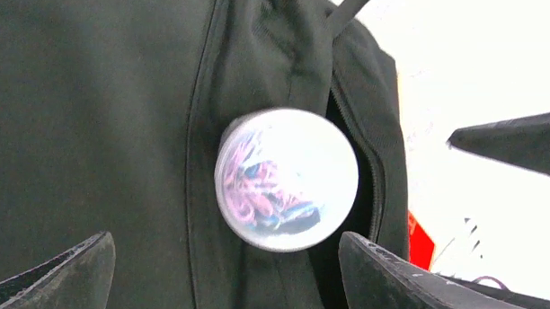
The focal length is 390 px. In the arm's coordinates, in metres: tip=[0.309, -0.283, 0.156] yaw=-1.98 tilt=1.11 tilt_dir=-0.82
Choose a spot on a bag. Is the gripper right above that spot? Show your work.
Bag: at (49, 93)
Going straight down, the gripper lands at: (164, 240)
Gap right in the image ≈ -0.053 m
Gap up in the image ≈ 0.062 m
Image right, in the arm's axes = (cos(yaw), sin(yaw)) = (cos(-1.98), sin(-1.98)) = (-0.398, -0.917)
Image up, in the arm's axes = (-sin(yaw), cos(yaw)) = (0.917, -0.398)
Move = gap right × image right + gap up × image up = -0.053 × (-0.398, -0.917) + 0.062 × (0.917, -0.398) = (0.078, 0.024) m
New position = tip + move = (0.309, -0.283) + (0.078, 0.024) = (0.387, -0.259) m
Length of the move = √(0.078² + 0.024²) = 0.082 m
Lined up (within 0.02 m)? 0.082 ≥ 0.02, so no
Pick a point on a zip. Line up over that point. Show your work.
Zip: at (338, 93)
Going straight down, the gripper lands at: (164, 240)
Gap right in the image ≈ 0.072 m
Gap up in the image ≈ 0.074 m
Image right, in the arm's axes = (cos(yaw), sin(yaw)) = (cos(-1.98), sin(-1.98)) = (-0.398, -0.917)
Image up, in the arm's axes = (-sin(yaw), cos(yaw)) = (0.917, -0.398)
Move = gap right × image right + gap up × image up = 0.072 × (-0.398, -0.917) + 0.074 × (0.917, -0.398) = (0.039, -0.095) m
New position = tip + move = (0.309, -0.283) + (0.039, -0.095) = (0.348, -0.378) m
Length of the move = √(0.039² + (-0.095)²) = 0.103 m
Lined up before the move (within 0.02 m)? 0.103 ≥ 0.02, so no
